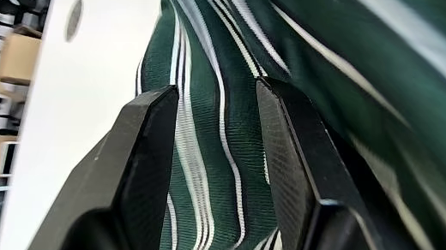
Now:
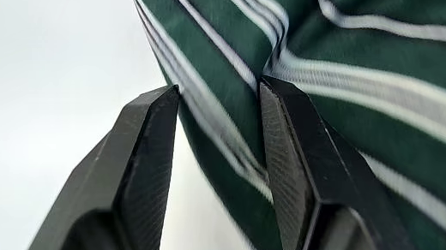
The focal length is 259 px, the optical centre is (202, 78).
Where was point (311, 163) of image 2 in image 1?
on the gripper
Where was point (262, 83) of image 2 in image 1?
on the gripper
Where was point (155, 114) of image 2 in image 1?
on the gripper
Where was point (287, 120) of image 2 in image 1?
on the gripper
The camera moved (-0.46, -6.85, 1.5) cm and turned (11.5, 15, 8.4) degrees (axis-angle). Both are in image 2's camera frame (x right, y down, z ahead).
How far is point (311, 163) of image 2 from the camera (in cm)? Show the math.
Same point in image 1: it moves with the camera, so can't triangulate
Depth by eye ≈ 5.7 cm
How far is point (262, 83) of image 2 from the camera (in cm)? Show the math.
Same point in image 1: it moves with the camera, so can't triangulate
Depth by eye ≈ 8.7 cm
